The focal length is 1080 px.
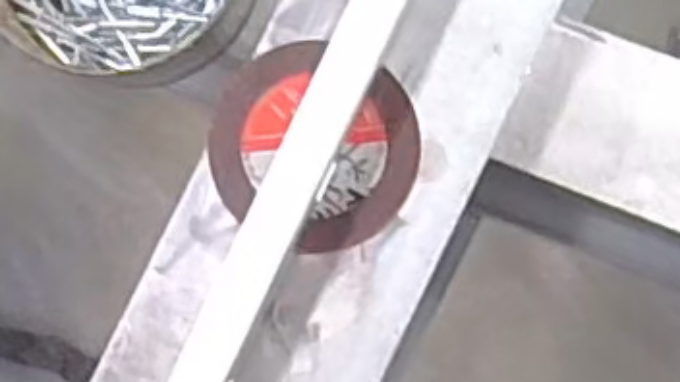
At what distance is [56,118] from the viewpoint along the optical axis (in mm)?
1361

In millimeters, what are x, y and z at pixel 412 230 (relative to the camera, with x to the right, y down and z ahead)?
(42, 23, 629)

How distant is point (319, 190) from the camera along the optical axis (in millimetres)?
630

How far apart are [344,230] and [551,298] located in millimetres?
720

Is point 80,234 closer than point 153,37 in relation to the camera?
No

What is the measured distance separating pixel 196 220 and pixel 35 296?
2.494 ft

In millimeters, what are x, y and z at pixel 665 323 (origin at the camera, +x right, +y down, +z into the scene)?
(377, 153, 1272)

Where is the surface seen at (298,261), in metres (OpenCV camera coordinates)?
(-0.024, 0.041, 0.632)

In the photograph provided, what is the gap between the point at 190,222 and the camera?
2.077 feet

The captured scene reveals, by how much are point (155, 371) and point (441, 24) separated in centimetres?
26.2

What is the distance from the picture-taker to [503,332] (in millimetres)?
1298

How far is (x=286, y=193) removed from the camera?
1.954 ft

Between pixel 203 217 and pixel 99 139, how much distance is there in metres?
0.764

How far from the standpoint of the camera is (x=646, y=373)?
1.282 metres

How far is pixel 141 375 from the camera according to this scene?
0.623 meters

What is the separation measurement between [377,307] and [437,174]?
84mm

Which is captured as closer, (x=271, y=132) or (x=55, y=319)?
(x=271, y=132)

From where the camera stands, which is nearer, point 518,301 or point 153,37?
point 153,37

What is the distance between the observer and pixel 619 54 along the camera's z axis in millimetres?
676

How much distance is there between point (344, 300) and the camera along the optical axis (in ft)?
2.055

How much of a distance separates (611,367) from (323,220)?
2.491 feet
